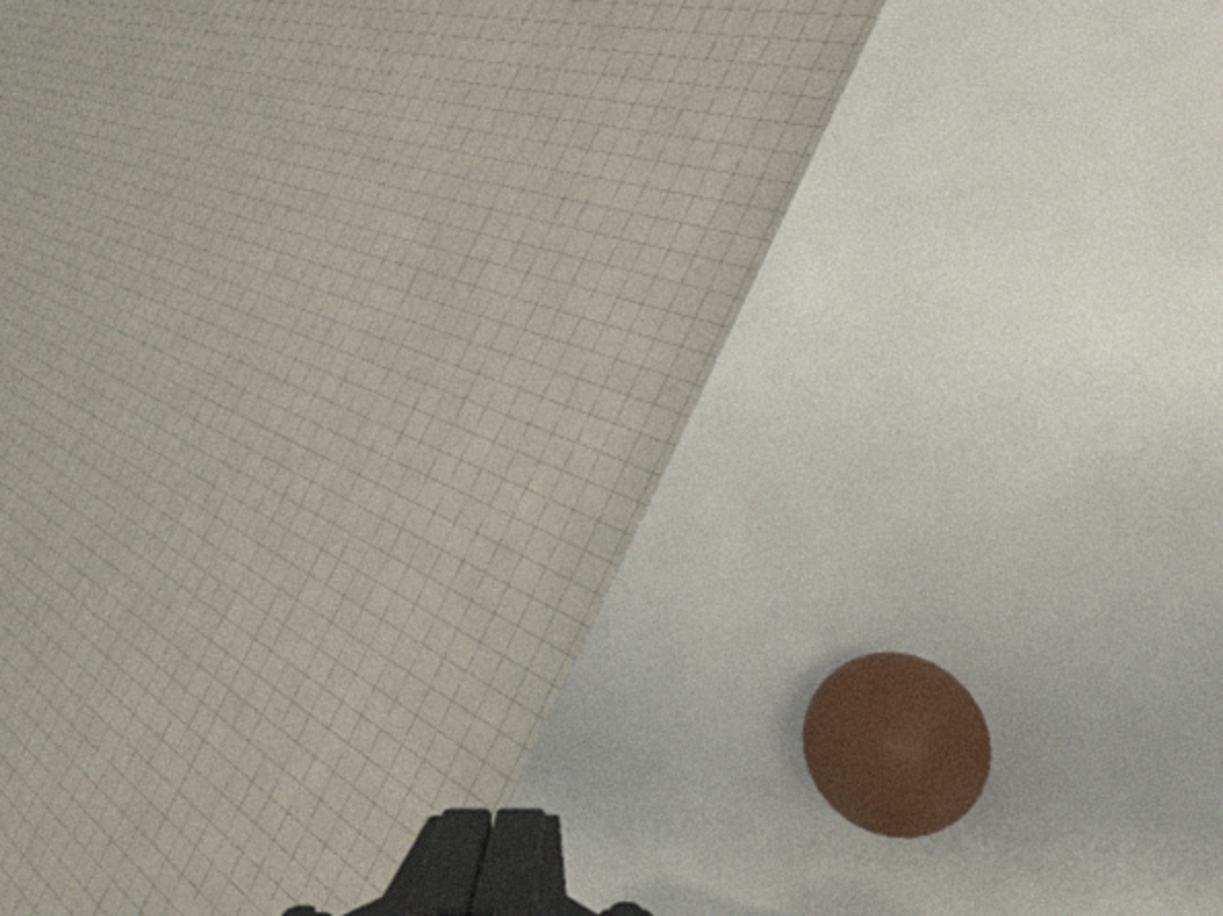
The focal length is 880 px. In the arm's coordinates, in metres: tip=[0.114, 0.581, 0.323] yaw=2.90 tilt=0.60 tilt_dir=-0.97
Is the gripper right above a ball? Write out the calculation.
Ball: at (896, 746)
Spot straight below the gripper: (813, 806)
Gap right in the picture ≈ 0.045 m
Gap up in the picture ≈ 0.021 m
Picture right, in the arm's axes = (cos(yaw), sin(yaw)) = (cos(2.90), sin(2.90)) = (-0.971, 0.239)
Picture up, in the arm's axes = (-sin(yaw), cos(yaw)) = (-0.239, -0.971)
Move = gap right × picture right + gap up × picture up = 0.045 × (-0.971, 0.239) + 0.021 × (-0.239, -0.971) = (-0.049, -0.010) m
Target = tip + move = (0.114, 0.581) + (-0.049, -0.010) = (0.065, 0.571) m
Length of the move = √((-0.049)² + (-0.010)²) = 0.050 m
Lined up (within 0.02 m)? 0.050 ≥ 0.02, so no
